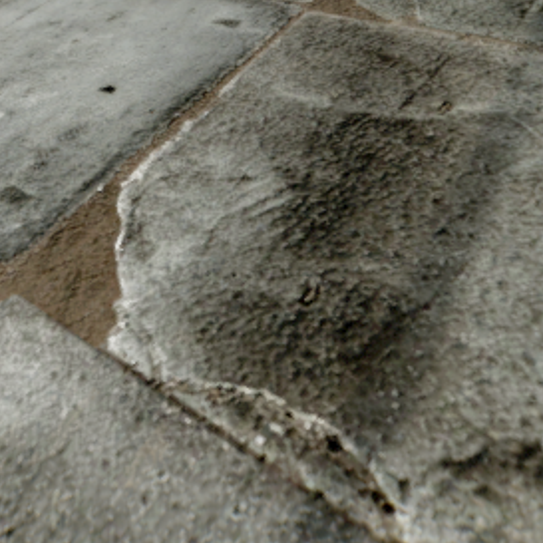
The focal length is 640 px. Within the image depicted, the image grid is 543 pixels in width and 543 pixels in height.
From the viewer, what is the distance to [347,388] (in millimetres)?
1776

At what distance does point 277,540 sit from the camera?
5.19 ft

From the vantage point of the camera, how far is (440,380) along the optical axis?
175cm

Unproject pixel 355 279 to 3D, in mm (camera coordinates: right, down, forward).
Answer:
(250, 12, 1986)

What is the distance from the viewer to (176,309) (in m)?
2.03

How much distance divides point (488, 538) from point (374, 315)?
0.61 metres

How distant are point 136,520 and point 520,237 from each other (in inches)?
52.2

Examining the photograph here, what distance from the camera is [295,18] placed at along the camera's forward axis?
302 cm

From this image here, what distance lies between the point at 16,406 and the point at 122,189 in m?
0.88

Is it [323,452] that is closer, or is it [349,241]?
[323,452]

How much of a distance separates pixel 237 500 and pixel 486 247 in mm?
1011

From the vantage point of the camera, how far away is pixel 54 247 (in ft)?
7.52

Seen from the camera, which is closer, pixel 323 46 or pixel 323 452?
pixel 323 452

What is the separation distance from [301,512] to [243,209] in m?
1.01

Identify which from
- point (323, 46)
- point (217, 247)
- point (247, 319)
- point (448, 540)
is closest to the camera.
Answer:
point (448, 540)

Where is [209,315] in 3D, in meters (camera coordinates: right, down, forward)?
(-0.19, 0.12, 1.99)

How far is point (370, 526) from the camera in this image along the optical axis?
1568 millimetres

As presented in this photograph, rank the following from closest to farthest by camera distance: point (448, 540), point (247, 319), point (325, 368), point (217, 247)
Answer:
point (448, 540)
point (325, 368)
point (247, 319)
point (217, 247)

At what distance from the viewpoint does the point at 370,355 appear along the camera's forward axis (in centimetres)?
182

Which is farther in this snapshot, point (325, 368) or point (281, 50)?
point (281, 50)

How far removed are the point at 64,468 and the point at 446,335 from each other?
3.54ft

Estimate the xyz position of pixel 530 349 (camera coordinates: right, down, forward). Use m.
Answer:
(0.67, 0.19, 1.76)

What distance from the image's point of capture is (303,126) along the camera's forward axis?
248cm
